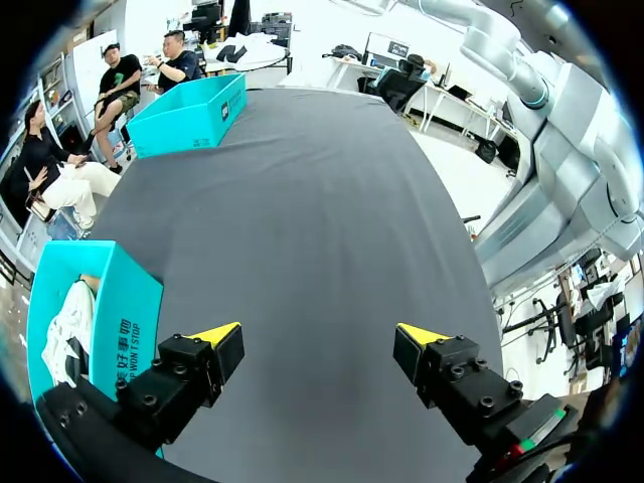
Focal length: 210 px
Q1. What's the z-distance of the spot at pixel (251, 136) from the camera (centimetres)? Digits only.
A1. 53.3

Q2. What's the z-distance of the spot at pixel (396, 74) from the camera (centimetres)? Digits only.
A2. 151.0

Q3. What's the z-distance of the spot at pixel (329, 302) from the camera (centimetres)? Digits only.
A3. 31.7

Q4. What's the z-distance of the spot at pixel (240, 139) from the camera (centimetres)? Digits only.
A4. 52.0

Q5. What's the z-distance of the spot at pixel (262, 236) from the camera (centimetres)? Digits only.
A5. 36.2

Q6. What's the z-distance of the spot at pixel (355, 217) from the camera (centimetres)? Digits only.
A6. 41.4

